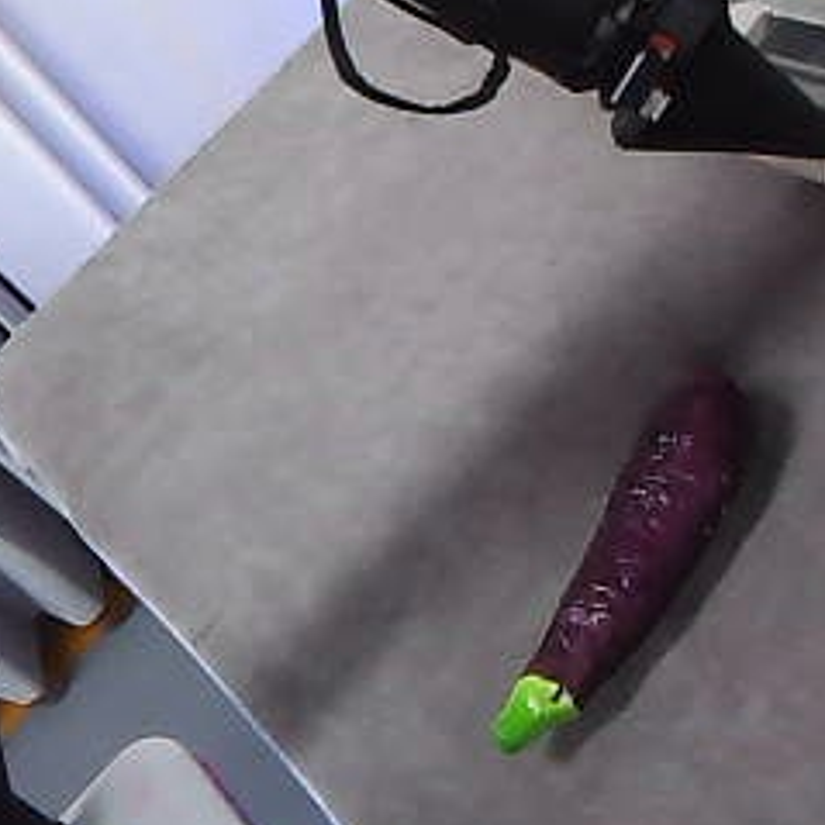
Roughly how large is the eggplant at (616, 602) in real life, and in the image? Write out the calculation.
Real span ≈ 15.2 cm
Edges: (551, 731), (729, 380)
Span in pixels = sqrt((729 - 551)^2 + (731 - 380)^2) = 394 px
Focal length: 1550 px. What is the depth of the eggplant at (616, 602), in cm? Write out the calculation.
Distance = focal length * real span / span in pixels = 1550 * 15.2 / 394 = 59.8 cm
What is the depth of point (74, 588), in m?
1.84
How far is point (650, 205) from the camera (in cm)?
76.5
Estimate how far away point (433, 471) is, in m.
0.72
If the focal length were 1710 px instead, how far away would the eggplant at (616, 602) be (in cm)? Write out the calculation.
Distance = focal length * real span / span in pixels = 1710 * 15.2 / 394 = 66.0 cm
